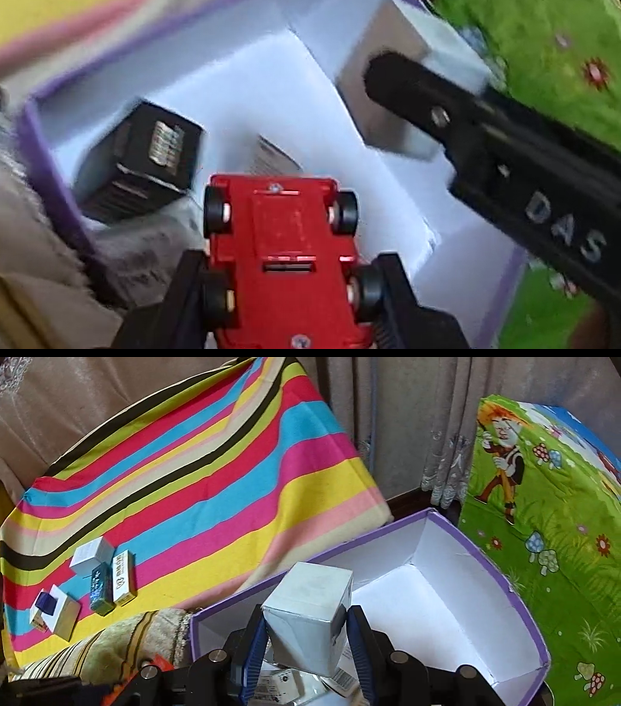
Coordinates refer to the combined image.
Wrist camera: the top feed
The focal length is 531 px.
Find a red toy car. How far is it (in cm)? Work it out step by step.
Position in the image: (283, 279)
Edges: (228, 285), (355, 271)
Size in the image = sqrt((355 - 228)**2 + (285 - 271)**2) = 128 px
True size ~ 2.8 cm
Distance = focal length * true size / size in the image = 531 * 2.8 / 128 = 11.6 cm
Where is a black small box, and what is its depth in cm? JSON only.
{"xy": [142, 163], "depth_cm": 23.4}
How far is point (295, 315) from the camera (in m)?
0.104
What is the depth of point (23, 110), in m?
0.177
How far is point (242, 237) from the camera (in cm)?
11.8
